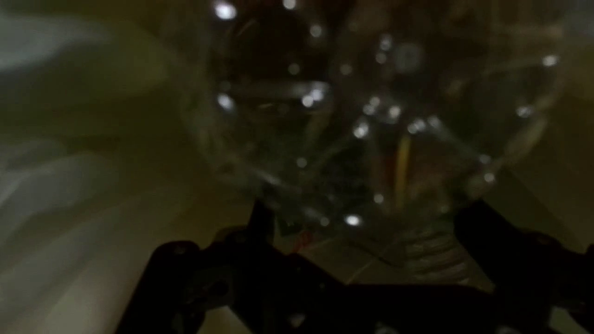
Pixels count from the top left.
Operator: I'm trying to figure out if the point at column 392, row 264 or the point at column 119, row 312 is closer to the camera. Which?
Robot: The point at column 119, row 312.
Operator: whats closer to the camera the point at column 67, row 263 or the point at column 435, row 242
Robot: The point at column 67, row 263.
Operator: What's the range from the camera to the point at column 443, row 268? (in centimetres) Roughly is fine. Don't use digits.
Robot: Nineteen centimetres.
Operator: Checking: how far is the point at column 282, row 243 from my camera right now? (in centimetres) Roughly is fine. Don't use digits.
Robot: Nineteen centimetres.
